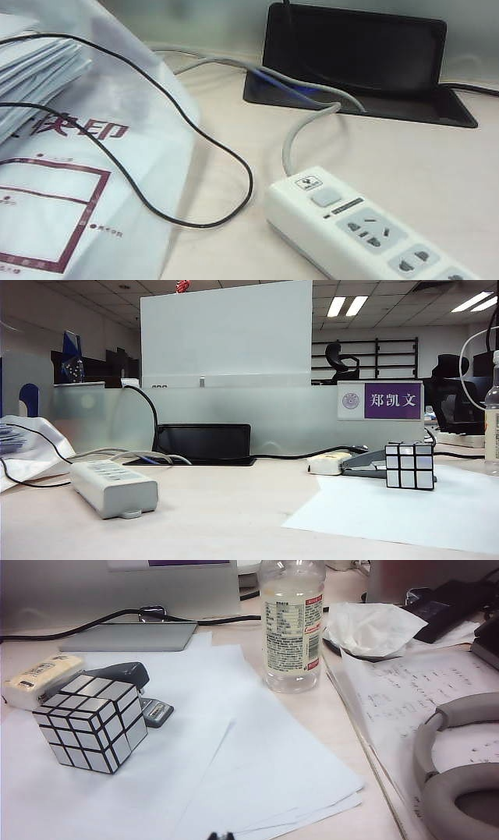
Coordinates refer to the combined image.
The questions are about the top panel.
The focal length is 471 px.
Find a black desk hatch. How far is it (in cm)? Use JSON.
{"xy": [361, 55], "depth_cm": 59.8}
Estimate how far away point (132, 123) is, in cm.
40.3
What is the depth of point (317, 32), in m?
0.598
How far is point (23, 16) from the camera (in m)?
0.471
